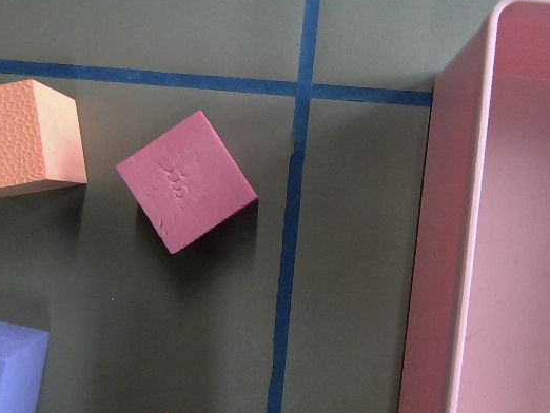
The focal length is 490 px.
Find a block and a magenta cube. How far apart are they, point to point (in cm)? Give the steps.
Block: at (13, 142), depth ≈ 28.5 cm
Magenta cube: at (185, 180), depth ≈ 28.2 cm
Offset in the image plane ≈ 10.4 cm
Depth offset = 28.5 − 28.2 = 0.3 cm
Distance = √(offset in the image plane² + depth offset²) = √(10.4² + 0.3²) = 10.4 cm
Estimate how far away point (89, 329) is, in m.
0.34
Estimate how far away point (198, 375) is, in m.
0.34
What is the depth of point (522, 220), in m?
0.33
